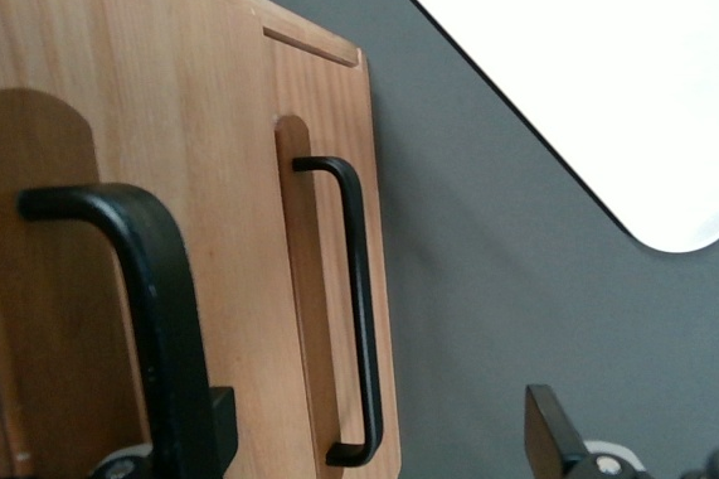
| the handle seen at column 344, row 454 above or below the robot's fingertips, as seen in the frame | below |
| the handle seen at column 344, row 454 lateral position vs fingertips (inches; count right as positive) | -1.0 |
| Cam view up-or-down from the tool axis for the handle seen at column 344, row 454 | down |
